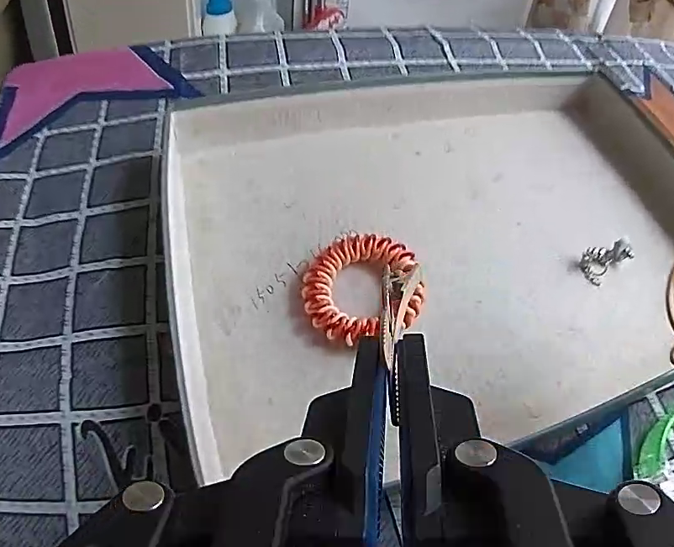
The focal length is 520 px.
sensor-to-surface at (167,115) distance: 0.257 m
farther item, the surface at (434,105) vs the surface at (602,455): The surface at (434,105)
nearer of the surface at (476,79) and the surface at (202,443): The surface at (202,443)
